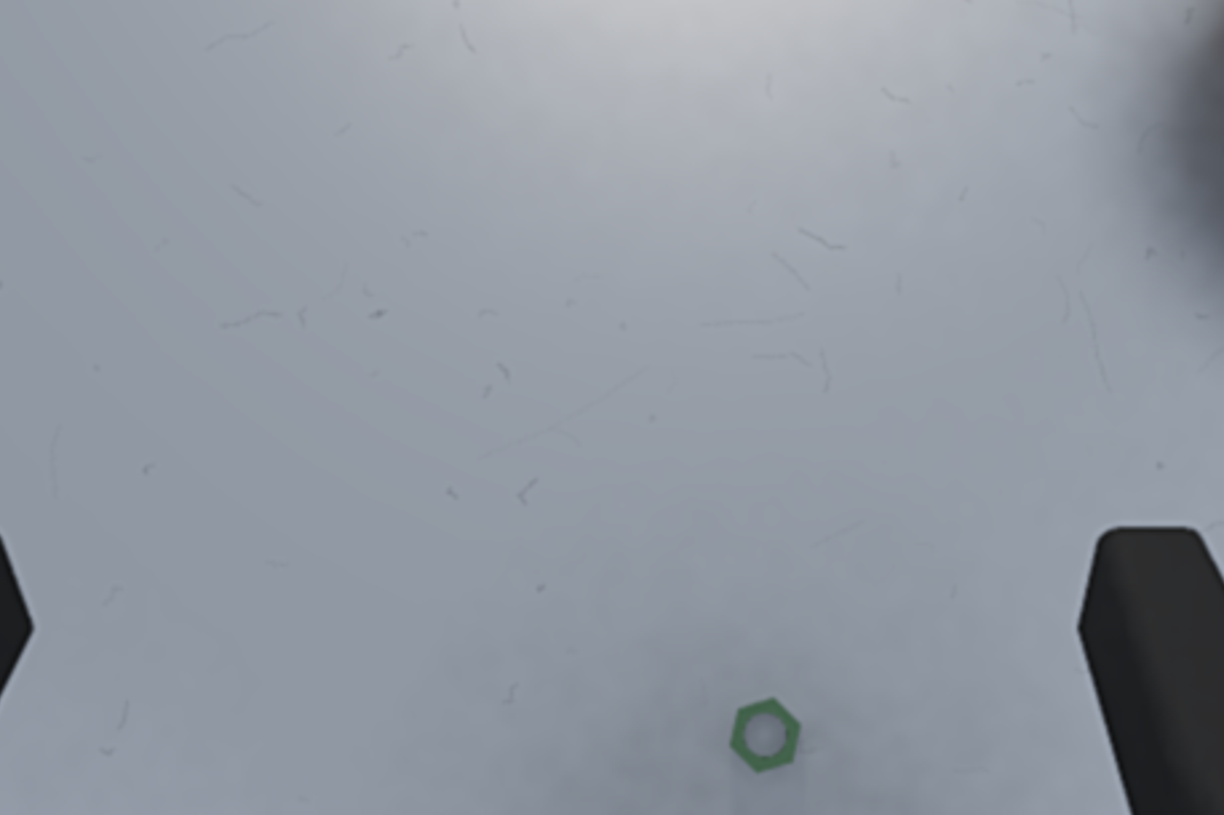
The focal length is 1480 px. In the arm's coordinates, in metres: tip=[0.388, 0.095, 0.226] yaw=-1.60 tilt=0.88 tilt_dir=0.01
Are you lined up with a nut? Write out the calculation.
Nut: pixel (741, 736)
Where the gripper would land if lowered straight down: (702, 676)
Gap right in the picture: about 0.009 m
Gap up in the picture: about -0.015 m
Picture right, in the arm's axes = (cos(yaw), sin(yaw)) = (cos(-1.60), sin(-1.60)) = (-0.029, -1.000)
Picture up, in the arm's axes = (-sin(yaw), cos(yaw)) = (1.000, -0.029)
Move = gap right * picture right + gap up * picture up = 0.009 * (-0.029, -1.000) + (-0.015) * (1.000, -0.029) = (-0.015, -0.009) m
New position = tip + move = (0.388, 0.095) + (-0.015, -0.009) = (0.373, 0.086) m
Length of the move = sqrt((-0.015)^2 + (-0.009)^2) = 0.017 m
Lined up (within 0.02 m)? 0.017 < 0.02, so yes
